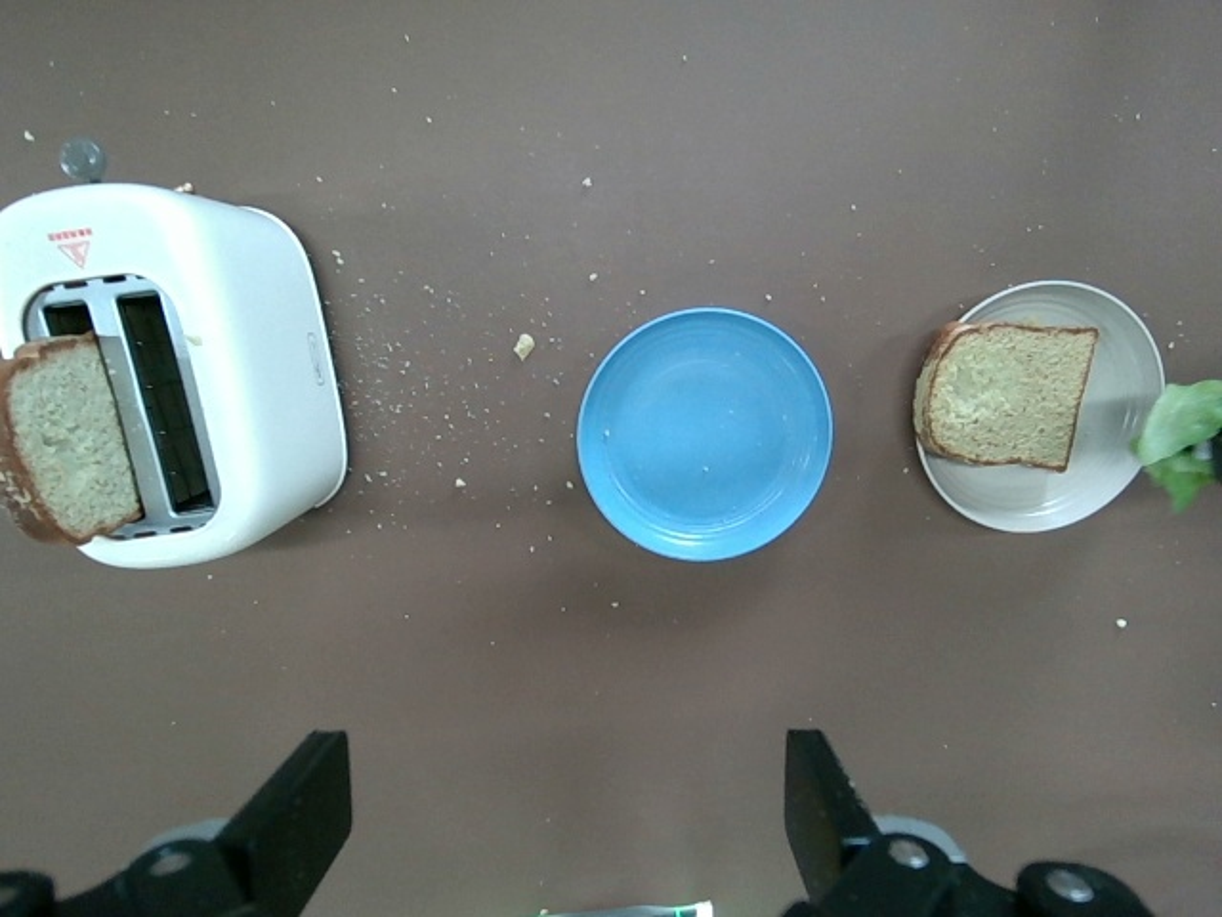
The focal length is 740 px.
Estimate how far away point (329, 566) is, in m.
0.613
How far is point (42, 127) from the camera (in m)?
0.538
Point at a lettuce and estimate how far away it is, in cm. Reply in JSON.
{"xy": [1186, 415], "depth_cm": 50.1}
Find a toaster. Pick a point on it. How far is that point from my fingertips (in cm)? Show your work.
Where the fingertips would meet: at (571, 746), depth ≈ 16.4 cm
Toaster: at (193, 287), depth ≈ 41.0 cm
Ahead = object depth − fingertip depth = 41.0 − 16.4 = 24.6 cm
Right of the fingertips ≈ -22.6 cm
Down from the fingertips ≈ -16.2 cm
Straight-line distance = √(ahead² + right² + down²) = √(24.6² + (-22.6)² + (-16.2)²) = 37.1 cm
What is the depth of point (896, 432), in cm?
59.8
